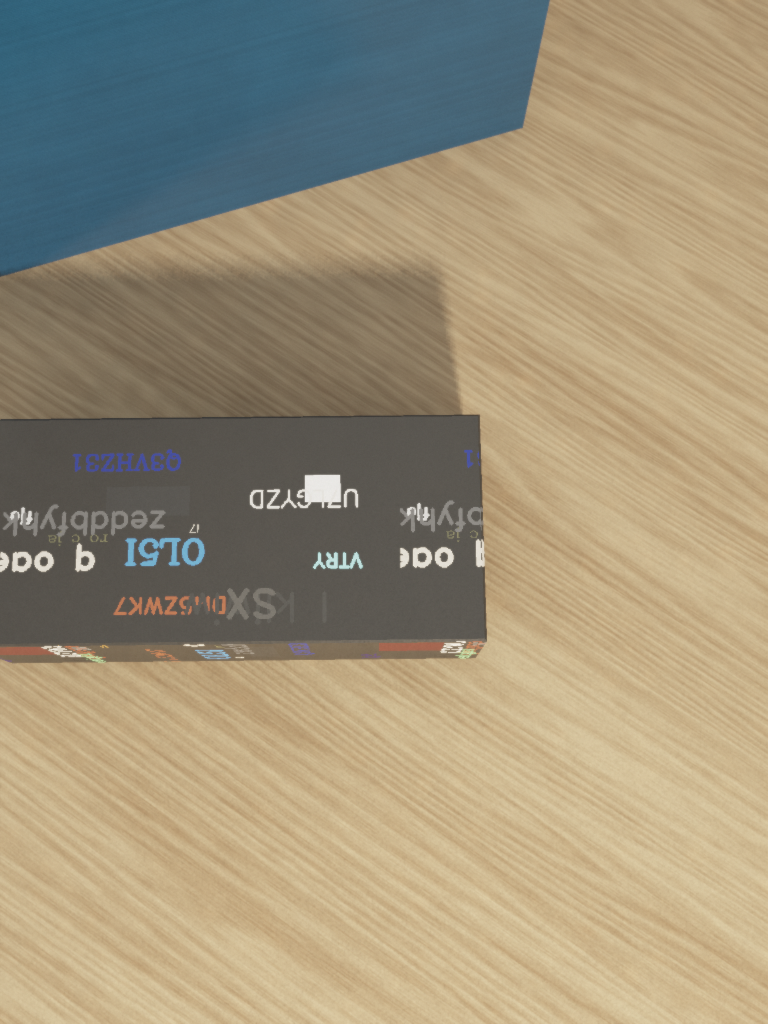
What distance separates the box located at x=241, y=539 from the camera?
38.5 centimetres
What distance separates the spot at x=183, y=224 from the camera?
46.6 centimetres
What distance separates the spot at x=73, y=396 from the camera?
44.9 centimetres
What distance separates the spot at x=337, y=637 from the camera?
37.7 centimetres
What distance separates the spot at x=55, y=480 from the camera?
38.9 centimetres
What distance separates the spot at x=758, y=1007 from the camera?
39.7 centimetres
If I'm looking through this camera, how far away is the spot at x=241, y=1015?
39.6 centimetres
